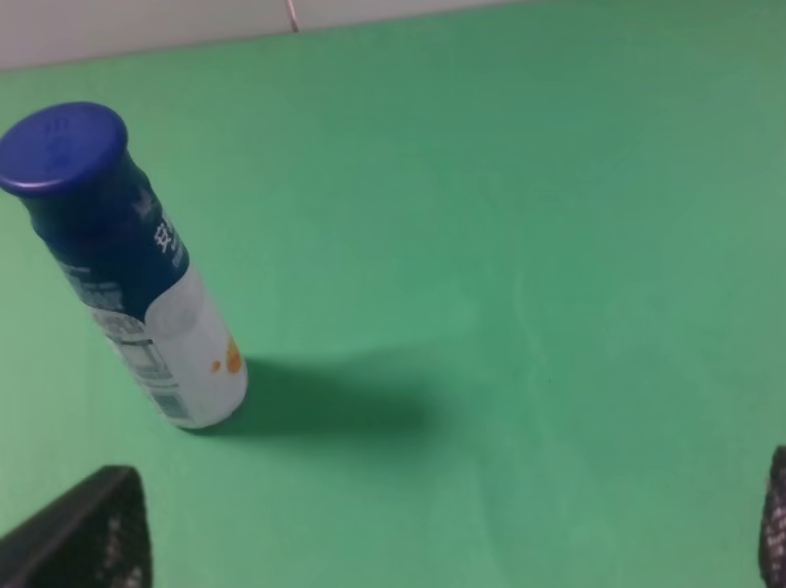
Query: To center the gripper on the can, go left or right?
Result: left
